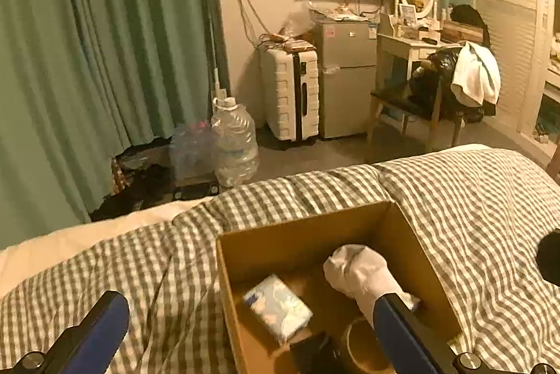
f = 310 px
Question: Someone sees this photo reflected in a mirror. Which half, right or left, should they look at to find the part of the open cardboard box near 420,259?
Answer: left

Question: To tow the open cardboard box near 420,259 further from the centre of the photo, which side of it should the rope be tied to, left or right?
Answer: right

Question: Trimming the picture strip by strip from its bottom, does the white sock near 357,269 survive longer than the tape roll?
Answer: yes

